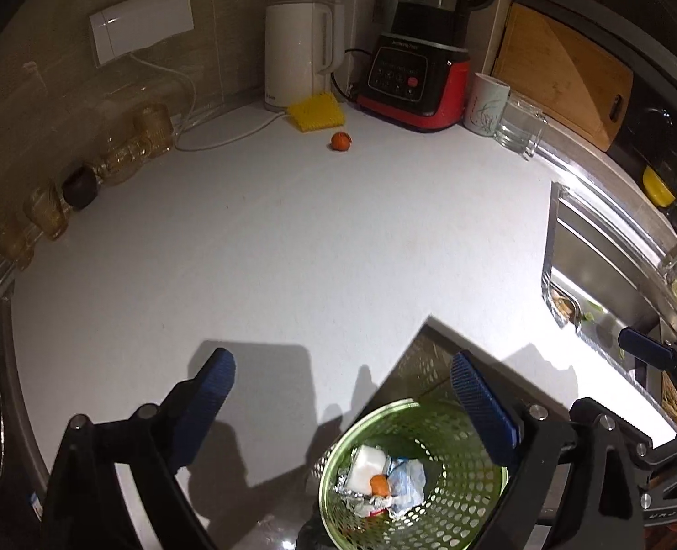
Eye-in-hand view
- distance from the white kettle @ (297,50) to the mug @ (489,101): 403 mm
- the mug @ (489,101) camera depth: 449 mm
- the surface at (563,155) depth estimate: 471 mm
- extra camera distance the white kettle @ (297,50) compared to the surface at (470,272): 121 mm
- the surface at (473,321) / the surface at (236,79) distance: 670 mm
